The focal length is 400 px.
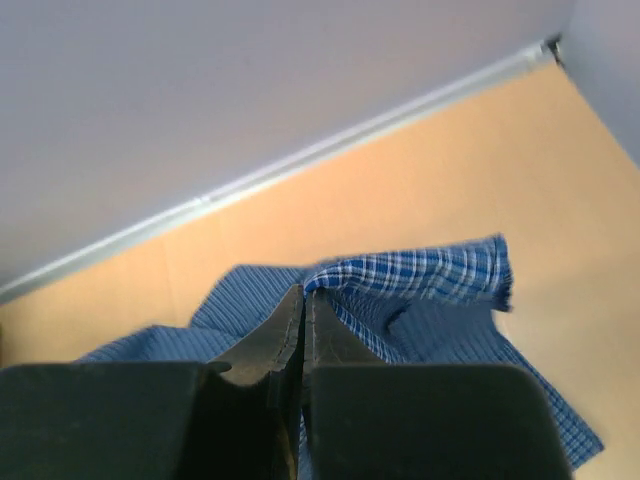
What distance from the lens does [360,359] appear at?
0.257ft

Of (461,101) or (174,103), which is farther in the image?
(461,101)

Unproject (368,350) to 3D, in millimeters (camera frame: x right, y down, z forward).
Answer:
(10, 23, 86)

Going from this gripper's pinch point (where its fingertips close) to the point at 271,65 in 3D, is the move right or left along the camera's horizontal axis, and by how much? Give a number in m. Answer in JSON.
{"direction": "left", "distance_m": 0.049}

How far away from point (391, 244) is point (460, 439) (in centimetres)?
48.0

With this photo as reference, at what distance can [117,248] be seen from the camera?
62.2cm

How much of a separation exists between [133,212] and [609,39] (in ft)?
2.067

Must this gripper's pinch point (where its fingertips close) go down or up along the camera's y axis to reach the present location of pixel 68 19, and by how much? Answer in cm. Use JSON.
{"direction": "up", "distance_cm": 20.3}

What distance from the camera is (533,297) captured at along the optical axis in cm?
43.5

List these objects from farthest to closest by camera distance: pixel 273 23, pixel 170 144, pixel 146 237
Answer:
pixel 146 237, pixel 170 144, pixel 273 23

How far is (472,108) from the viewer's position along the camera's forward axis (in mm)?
542

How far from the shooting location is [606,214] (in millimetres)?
446

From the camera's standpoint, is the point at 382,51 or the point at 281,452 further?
the point at 382,51

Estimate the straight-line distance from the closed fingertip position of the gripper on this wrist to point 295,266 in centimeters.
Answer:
37.4

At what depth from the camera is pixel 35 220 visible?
521 mm

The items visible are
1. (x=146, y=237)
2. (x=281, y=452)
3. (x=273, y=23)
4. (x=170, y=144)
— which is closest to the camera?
(x=281, y=452)

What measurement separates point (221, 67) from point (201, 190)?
8.30 inches

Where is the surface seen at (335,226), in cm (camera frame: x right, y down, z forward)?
(1.8, -2.2, 53.6)

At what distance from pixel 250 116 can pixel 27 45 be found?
0.716 ft

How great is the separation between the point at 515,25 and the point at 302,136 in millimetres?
291

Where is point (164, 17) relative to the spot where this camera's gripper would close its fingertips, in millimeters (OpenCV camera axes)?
(-132, -216, 193)

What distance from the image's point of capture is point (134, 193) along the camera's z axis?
53.4cm

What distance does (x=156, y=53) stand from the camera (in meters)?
0.369

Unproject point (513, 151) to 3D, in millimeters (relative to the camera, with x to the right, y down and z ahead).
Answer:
(246, -117, 504)

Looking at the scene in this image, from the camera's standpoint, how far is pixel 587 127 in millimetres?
489

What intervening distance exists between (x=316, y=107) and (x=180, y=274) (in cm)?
30.6

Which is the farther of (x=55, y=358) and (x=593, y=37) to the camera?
(x=55, y=358)
